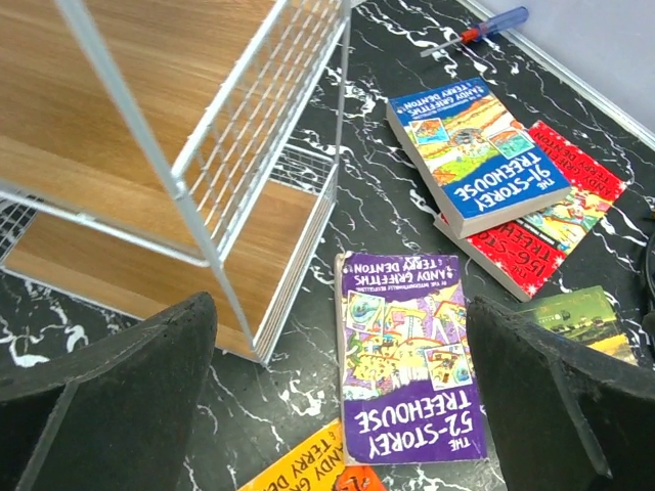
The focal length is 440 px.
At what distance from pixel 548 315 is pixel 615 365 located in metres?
0.405

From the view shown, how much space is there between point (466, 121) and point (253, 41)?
1.311 feet

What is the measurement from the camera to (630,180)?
528mm

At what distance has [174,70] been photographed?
25.9 centimetres

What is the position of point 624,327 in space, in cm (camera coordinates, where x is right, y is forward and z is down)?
(31.7, 45.2, 8.8)

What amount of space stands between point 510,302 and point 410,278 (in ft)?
0.375

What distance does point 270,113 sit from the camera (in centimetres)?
24.3

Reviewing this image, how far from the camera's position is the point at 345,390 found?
15.14 inches

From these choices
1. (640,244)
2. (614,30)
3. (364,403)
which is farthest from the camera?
(614,30)

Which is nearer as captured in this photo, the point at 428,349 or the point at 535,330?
the point at 535,330

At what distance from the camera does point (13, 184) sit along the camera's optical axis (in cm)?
22.7

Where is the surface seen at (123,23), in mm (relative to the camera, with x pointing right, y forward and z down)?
(-124, 275, -136)

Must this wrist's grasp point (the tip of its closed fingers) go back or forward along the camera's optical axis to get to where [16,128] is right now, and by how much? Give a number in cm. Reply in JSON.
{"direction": "forward", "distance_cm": 9.2}

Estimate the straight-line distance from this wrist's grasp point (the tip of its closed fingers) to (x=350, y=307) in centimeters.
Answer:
27.6

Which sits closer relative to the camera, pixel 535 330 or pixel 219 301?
pixel 535 330

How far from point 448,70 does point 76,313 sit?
541 millimetres

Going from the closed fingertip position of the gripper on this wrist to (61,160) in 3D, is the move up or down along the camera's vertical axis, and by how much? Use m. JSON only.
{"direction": "up", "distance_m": 0.063}

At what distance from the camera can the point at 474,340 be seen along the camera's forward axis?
5.55 inches

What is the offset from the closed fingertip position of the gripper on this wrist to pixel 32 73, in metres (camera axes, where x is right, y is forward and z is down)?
(-0.172, 0.108, -0.117)

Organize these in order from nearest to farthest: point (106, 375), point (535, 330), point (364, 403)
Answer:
point (106, 375) < point (535, 330) < point (364, 403)

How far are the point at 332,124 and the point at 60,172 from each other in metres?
0.376

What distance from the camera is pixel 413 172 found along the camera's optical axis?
52.9 centimetres

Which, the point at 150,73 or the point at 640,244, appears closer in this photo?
the point at 150,73

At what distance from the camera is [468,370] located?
41.1 cm

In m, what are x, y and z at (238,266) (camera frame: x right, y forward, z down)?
(-0.091, 0.466, 0.022)

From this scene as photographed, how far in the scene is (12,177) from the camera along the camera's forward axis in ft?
0.747

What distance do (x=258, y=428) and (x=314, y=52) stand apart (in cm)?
32.6
